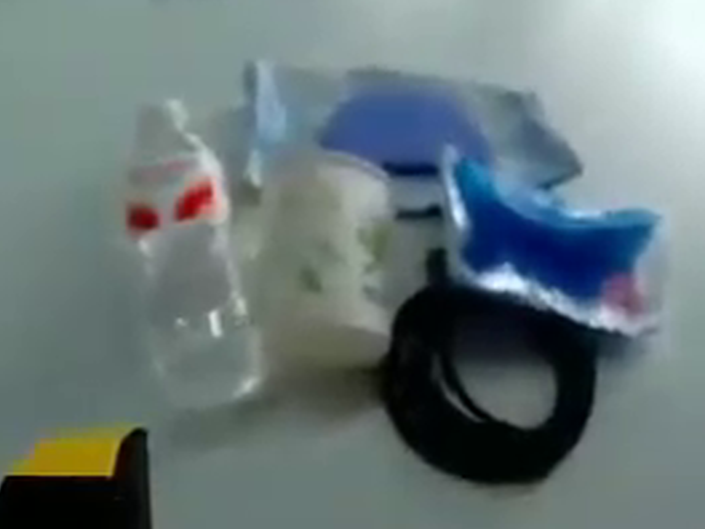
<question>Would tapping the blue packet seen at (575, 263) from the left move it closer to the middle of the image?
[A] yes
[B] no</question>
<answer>[B]</answer>
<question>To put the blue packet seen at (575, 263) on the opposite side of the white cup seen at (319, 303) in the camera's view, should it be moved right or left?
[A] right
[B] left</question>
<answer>[B]</answer>
